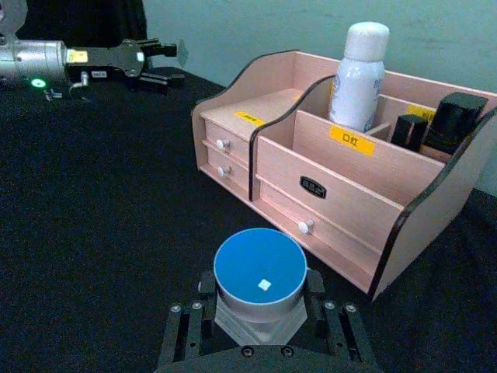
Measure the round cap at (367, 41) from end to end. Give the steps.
Real span: about 3.4 cm
Edges: (347, 37), (386, 45)
Span in the image = sqrt((386 - 347)^2 + (45 - 37)^2) = 40 px
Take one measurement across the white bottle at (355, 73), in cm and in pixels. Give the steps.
Real span: about 4.2 cm
Edges: (338, 69), (382, 80)
Span in the image = sqrt((382 - 338)^2 + (80 - 69)^2) = 45 px
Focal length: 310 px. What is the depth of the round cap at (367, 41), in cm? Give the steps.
Depth = focal length * real span / span in the image = 310 * 3.4 / 40 = 26.4 cm
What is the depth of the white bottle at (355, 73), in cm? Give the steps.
Depth = focal length * real span / span in the image = 310 * 4.2 / 45 = 28.9 cm
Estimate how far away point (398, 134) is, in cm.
28.5
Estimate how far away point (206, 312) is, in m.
0.135
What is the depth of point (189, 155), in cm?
47.4
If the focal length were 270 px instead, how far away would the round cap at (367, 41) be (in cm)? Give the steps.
Depth = focal length * real span / span in the image = 270 * 3.4 / 40 = 22.9 cm
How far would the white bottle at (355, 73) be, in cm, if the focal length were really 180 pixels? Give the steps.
Depth = focal length * real span / span in the image = 180 * 4.2 / 45 = 16.8 cm
